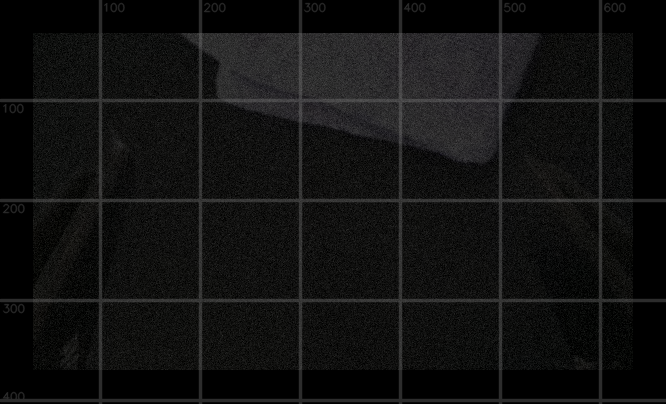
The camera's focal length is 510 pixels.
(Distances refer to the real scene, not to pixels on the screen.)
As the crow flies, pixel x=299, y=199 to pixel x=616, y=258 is 195 mm.
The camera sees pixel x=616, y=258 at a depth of 94 mm.
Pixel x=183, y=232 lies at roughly 279 mm from the camera.
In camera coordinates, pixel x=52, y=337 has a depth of 83 mm.
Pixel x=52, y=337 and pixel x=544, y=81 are 254 mm apart.
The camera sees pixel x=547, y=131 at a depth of 270 mm.
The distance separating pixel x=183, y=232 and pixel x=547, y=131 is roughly 199 mm.
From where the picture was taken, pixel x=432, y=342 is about 283 mm away.
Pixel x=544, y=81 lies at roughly 267 mm from the camera.
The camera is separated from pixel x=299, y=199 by 276 mm.
